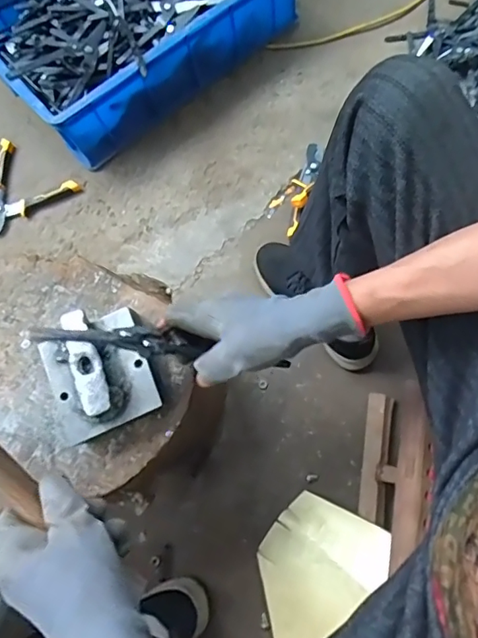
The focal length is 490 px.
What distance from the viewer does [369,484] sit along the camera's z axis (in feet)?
2.314

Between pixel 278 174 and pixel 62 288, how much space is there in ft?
1.488

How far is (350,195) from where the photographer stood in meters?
0.402

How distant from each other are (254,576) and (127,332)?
0.487m

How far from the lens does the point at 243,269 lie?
0.807 m

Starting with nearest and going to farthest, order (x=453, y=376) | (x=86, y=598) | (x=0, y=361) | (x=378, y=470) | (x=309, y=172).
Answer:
(x=86, y=598), (x=453, y=376), (x=0, y=361), (x=378, y=470), (x=309, y=172)

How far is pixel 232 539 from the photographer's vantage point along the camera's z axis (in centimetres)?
74.8

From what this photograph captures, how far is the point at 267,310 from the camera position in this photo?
0.394m

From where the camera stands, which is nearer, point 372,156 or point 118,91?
point 372,156

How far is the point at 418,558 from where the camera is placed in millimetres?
441

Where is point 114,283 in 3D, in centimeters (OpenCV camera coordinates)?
(-11.9, -3.9, 50.5)

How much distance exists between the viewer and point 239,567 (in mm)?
739

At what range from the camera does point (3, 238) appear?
872 mm

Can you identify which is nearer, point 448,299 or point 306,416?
point 448,299

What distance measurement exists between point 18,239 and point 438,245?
73.1cm

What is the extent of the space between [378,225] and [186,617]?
53.3 cm

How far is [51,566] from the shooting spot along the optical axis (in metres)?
0.351

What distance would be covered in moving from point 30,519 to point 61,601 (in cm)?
6.4

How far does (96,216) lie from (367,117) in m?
0.605

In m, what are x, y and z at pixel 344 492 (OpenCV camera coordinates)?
(0.158, 0.248, 0.744)

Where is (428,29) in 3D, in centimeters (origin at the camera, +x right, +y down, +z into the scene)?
(36.1, -55.3, 83.9)

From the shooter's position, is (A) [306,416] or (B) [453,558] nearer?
(B) [453,558]

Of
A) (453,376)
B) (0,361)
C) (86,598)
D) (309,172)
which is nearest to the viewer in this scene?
(86,598)
